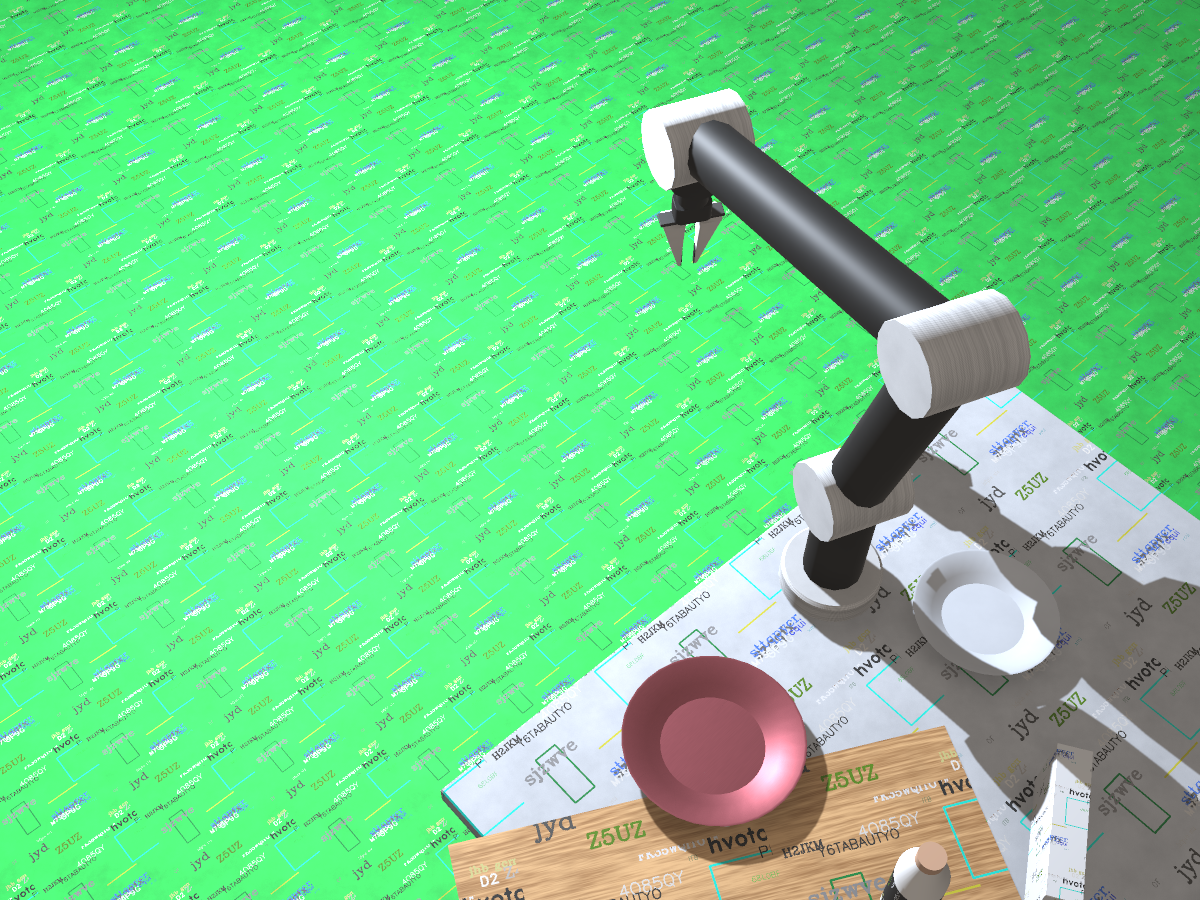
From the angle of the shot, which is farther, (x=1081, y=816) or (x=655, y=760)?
(x=655, y=760)

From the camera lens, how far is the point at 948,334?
131.0 cm

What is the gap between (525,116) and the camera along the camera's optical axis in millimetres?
3648

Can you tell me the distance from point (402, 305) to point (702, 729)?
1.779 metres

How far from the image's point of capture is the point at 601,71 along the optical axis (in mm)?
3760

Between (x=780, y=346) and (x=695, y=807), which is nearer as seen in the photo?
(x=695, y=807)

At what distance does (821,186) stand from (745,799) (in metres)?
2.170

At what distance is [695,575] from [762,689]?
111.8cm

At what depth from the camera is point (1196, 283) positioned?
3.332m

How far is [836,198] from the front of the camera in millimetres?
3485

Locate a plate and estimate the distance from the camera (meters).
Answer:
[986, 612], 1.799 meters

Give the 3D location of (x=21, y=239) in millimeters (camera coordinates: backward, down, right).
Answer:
(-3359, -488, -1342)

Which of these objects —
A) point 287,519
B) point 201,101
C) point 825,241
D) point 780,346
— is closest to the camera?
point 825,241

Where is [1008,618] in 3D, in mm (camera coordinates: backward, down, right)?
(-1795, 209, 506)

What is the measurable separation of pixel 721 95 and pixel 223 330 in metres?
1.786

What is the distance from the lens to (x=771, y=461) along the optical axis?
9.857ft

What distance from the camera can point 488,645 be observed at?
2732mm

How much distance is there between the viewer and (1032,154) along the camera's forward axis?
3.591 metres
